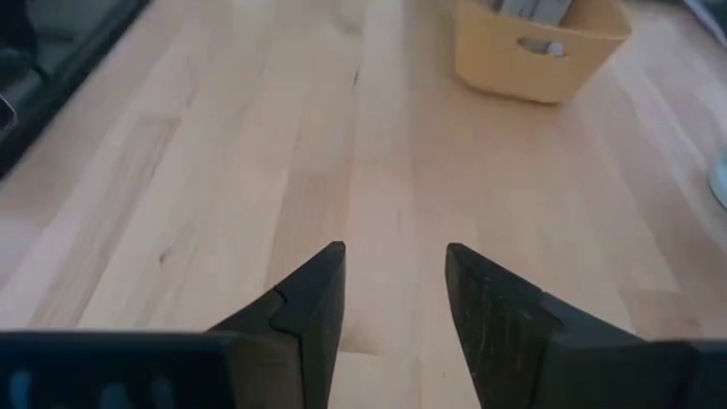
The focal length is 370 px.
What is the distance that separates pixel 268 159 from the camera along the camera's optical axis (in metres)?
0.278

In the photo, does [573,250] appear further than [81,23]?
No

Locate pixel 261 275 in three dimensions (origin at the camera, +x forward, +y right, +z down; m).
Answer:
(0.222, -0.060, 0.043)

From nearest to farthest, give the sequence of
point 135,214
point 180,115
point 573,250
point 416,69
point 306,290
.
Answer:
point 306,290, point 135,214, point 573,250, point 180,115, point 416,69

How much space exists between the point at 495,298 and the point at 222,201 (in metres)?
0.216

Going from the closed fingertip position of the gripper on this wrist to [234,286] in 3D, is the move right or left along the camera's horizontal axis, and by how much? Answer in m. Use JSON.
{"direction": "left", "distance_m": 0.085}

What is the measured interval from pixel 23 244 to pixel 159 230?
0.074 metres

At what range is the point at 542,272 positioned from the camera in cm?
24.7

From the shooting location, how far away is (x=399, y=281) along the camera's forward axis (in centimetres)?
23.1

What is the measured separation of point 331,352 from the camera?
8.5cm

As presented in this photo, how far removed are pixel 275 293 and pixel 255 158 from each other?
22.0 centimetres

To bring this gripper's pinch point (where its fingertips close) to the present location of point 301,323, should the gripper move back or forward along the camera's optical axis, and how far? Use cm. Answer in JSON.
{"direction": "back", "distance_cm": 4.6}

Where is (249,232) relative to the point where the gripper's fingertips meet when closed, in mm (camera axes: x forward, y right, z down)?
(129, -84, 0)

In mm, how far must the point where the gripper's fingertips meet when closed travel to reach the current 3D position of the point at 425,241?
145

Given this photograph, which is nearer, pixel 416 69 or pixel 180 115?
pixel 180 115

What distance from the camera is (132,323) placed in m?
0.196

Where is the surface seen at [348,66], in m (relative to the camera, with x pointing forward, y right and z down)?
(0.361, -0.014, -0.135)

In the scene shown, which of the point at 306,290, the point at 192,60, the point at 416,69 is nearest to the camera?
the point at 306,290

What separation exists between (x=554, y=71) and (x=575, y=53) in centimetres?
2.1

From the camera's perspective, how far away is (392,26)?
1.369 ft

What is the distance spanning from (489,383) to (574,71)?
33.8 centimetres

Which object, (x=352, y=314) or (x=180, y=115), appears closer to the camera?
(x=352, y=314)

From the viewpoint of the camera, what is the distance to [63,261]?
8.34 inches

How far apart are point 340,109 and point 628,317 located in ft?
0.853

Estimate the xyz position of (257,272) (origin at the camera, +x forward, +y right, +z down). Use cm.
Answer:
(22.3, -6.4, 4.1)

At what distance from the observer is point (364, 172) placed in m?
0.282

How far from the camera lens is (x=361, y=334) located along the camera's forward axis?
0.682 feet
